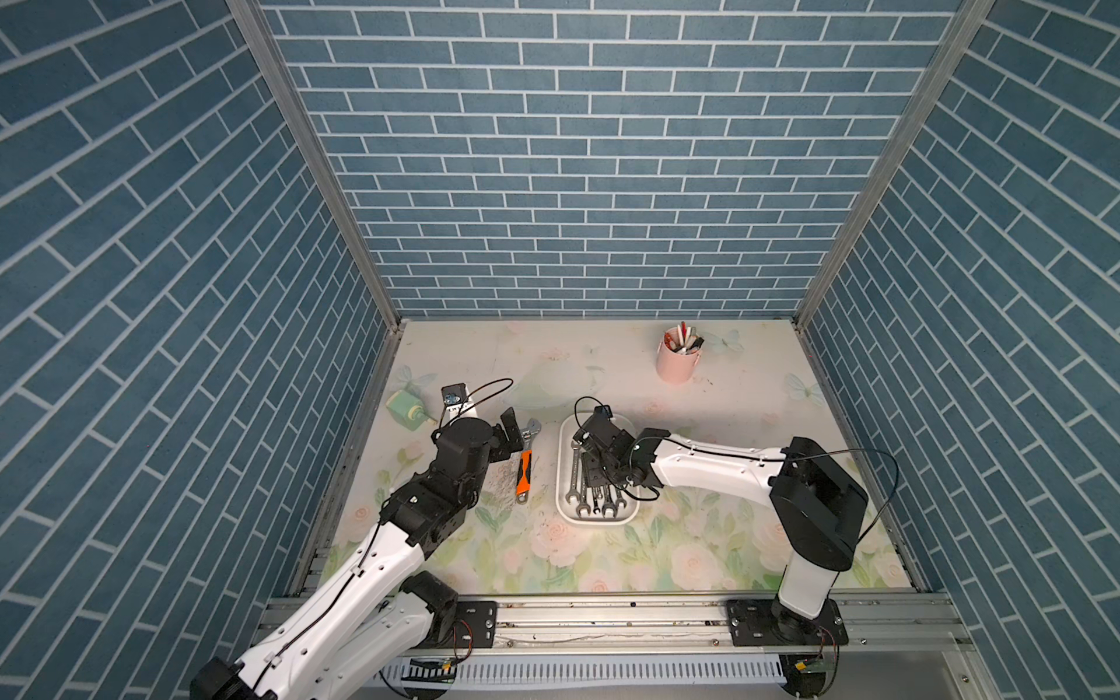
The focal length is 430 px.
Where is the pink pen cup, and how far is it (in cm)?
(675, 365), 103.6 cm
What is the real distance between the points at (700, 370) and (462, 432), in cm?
72.0
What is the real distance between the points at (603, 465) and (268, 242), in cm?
72.2
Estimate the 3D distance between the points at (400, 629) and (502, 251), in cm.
81.6
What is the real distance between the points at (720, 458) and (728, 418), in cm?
50.0
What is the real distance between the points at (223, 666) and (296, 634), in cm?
6.0
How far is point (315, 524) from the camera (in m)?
0.908
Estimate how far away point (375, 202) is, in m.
0.988
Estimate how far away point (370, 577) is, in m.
0.474
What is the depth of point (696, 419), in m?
1.026
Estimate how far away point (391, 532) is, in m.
0.509
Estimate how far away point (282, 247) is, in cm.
81.0
